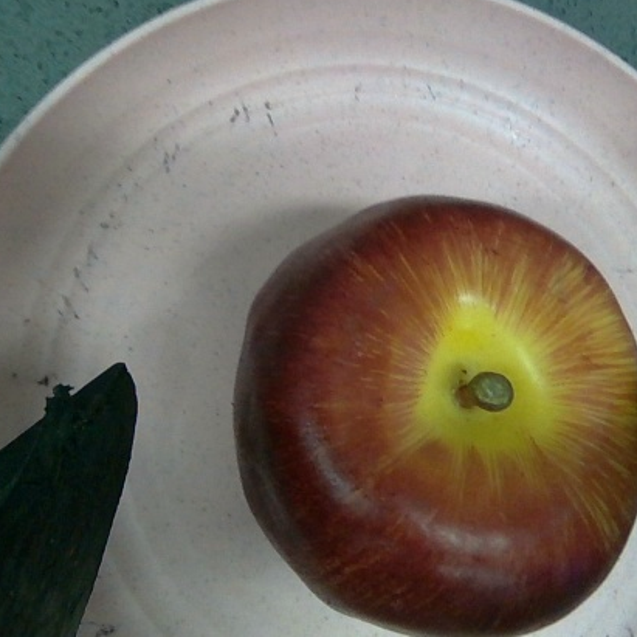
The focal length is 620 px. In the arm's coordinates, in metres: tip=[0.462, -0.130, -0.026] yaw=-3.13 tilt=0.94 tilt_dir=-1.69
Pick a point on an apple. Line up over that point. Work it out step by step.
Apple: pixel (442, 413)
Where the gripper would land: (391, 386)
Offset right in the picture: about 0.006 m
Offset up in the picture: about -0.005 m
Picture right, in the arm's axes = (cos(yaw), sin(yaw)) = (cos(-3.13), sin(-3.13)) = (-1.000, -0.012)
Picture up, in the arm's axes = (-sin(yaw), cos(yaw)) = (0.012, -1.000)
Move = offset right * picture right + offset up * picture up = 0.006 * (-1.000, -0.012) + (-0.005) * (0.012, -1.000) = (-0.006, 0.005) m
Target = tip + move = (0.462, -0.130) + (-0.006, 0.005) = (0.456, -0.125) m
Length of the move = sqrt((-0.006)^2 + 0.005^2) = 0.008 m
Lined up before moving (within 0.02 m)? 0.008 < 0.02, so yes
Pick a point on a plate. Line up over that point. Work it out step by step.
Plate: pixel (223, 189)
Where the gripper would land: (391, 386)
Offset right in the picture: about -0.030 m
Offset up in the picture: about 0.063 m
Picture right, in the arm's axes = (cos(yaw), sin(yaw)) = (cos(-3.13), sin(-3.13)) = (-1.000, -0.012)
Picture up, in the arm's axes = (-sin(yaw), cos(yaw)) = (0.012, -1.000)
Move = offset right * picture right + offset up * picture up = -0.030 * (-1.000, -0.012) + 0.063 * (0.012, -1.000) = (0.031, -0.063) m
Target = tip + move = (0.462, -0.130) + (0.031, -0.063) = (0.493, -0.193) m
Length of the move = sqrt(0.031^2 + (-0.063)^2) = 0.070 m
Lined up before moving (within 0.02 m)? 0.070 >= 0.02, so no
